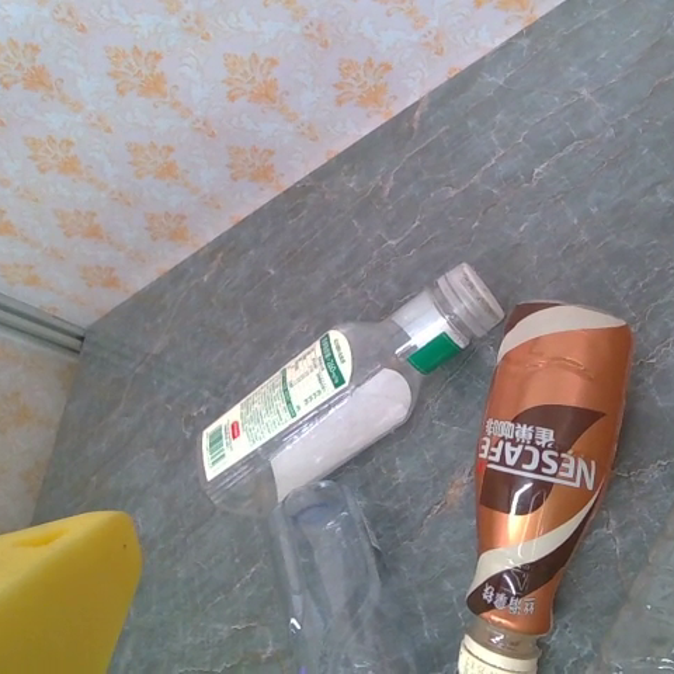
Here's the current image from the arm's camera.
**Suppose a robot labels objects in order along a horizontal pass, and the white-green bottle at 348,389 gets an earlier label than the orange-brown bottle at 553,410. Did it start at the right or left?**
Left

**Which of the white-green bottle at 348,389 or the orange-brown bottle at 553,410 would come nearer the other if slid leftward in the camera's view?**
The orange-brown bottle

